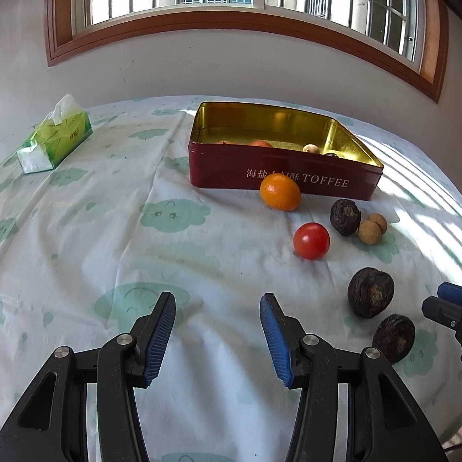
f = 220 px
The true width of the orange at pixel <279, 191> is 39 millimeters.
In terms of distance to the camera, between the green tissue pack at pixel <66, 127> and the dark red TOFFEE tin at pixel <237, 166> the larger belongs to the green tissue pack.
